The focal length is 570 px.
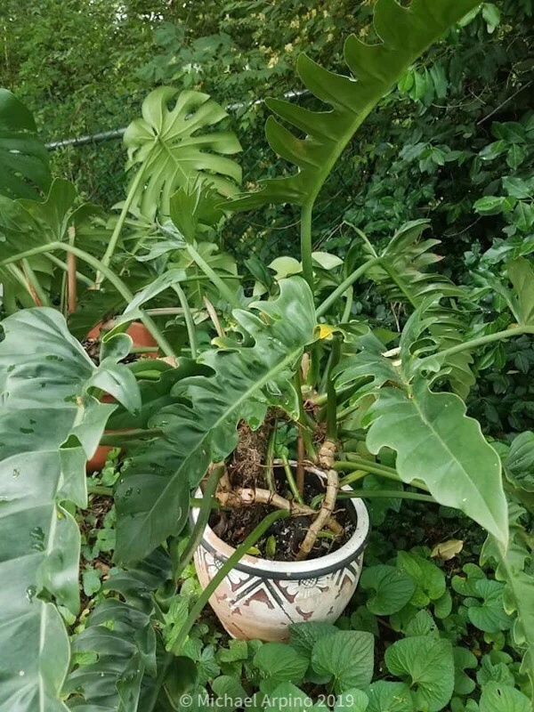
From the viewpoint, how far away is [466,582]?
1.21 metres

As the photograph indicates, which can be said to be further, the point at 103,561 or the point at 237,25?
the point at 237,25

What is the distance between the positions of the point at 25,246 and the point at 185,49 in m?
1.72

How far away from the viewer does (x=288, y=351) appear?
73 cm

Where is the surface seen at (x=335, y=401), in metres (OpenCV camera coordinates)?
(0.11, 0.07, 0.91)

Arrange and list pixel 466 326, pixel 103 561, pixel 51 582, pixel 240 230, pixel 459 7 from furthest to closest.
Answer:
pixel 240 230 > pixel 103 561 > pixel 466 326 > pixel 459 7 > pixel 51 582

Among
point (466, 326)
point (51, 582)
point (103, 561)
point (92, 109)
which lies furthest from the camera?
point (92, 109)

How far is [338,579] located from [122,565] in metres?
0.47

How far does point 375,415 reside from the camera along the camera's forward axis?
0.63 meters

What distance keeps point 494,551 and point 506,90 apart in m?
1.43

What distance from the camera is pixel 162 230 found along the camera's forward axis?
3.58 feet

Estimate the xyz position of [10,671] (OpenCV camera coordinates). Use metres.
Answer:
(-0.19, 0.23, 0.42)

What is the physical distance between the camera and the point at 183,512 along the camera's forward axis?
2.12ft

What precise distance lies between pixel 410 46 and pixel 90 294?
0.76 m

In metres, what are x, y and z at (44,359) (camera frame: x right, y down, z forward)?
(-0.25, 0.00, 0.64)

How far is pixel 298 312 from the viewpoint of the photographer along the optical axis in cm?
74

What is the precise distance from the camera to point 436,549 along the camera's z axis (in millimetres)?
1323

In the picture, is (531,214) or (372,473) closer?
(372,473)

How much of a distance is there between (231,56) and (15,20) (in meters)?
2.99

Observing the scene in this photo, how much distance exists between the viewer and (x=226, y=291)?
37.3 inches

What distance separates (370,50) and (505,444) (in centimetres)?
96

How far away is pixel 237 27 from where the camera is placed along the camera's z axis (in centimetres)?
281
